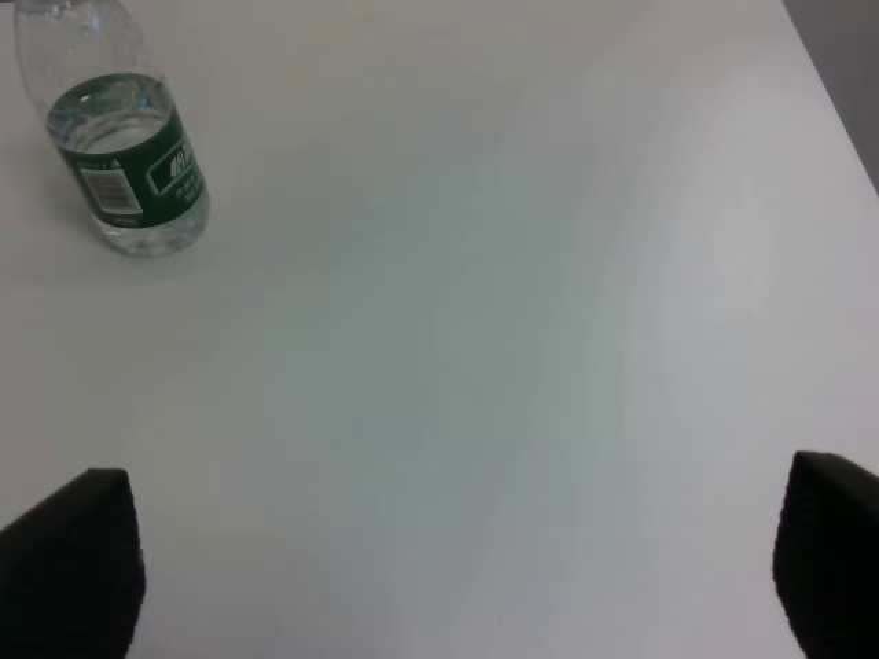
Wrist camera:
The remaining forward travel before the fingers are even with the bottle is eleven inches.
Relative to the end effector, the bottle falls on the left.
